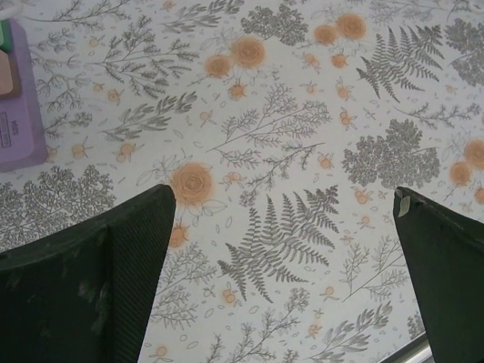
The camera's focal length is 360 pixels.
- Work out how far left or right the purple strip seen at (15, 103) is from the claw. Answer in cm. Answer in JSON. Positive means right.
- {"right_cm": -25.6}
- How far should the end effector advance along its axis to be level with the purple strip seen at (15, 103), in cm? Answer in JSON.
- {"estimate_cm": 16.5}
